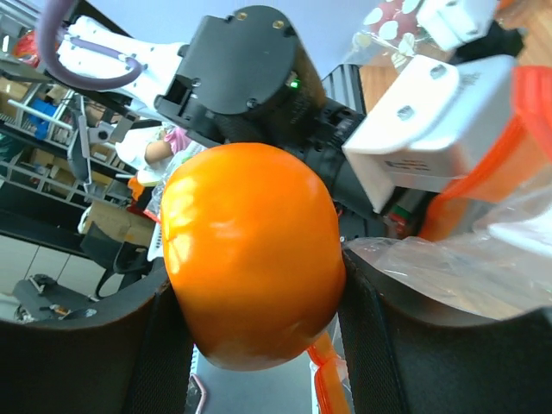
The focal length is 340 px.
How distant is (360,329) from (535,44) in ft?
1.427

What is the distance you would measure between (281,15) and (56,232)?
4821mm

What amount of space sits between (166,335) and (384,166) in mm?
98

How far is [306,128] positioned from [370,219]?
0.063 meters

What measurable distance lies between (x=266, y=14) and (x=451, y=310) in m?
0.146

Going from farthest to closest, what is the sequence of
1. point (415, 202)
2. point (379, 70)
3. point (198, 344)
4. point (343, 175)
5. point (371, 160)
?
point (379, 70) → point (343, 175) → point (415, 202) → point (371, 160) → point (198, 344)

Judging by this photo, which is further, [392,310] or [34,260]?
[34,260]

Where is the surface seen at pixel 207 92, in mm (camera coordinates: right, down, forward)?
(-31, -55, 162)

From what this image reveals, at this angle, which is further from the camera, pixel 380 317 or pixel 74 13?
pixel 74 13

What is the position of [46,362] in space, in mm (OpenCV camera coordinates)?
(-31, 22, 46)

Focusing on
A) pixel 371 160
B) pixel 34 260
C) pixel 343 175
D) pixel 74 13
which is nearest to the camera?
pixel 371 160

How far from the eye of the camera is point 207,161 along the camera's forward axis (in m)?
0.096

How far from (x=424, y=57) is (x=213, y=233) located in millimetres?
104

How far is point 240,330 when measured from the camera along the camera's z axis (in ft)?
0.304

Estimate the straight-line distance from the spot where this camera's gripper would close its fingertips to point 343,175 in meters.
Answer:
0.076

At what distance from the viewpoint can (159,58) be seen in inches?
11.10

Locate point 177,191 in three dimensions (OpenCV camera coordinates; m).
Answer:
(-0.026, -0.004, 0.093)

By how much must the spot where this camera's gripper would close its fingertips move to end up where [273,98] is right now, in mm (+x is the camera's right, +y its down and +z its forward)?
(2, -68, 1)

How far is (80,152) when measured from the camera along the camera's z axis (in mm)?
676

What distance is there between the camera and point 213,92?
161 millimetres

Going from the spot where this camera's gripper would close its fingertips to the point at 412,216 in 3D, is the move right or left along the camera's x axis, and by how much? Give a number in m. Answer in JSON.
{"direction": "right", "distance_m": 0.066}

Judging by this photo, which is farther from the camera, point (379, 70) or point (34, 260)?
point (34, 260)

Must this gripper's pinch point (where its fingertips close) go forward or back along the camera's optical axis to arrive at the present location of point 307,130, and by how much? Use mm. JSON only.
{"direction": "forward", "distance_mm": 44}

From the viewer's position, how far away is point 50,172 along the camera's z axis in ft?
13.391

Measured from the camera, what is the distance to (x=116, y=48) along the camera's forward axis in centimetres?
31.1

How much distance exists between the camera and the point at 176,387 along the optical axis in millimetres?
94

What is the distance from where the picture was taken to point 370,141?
0.121 m
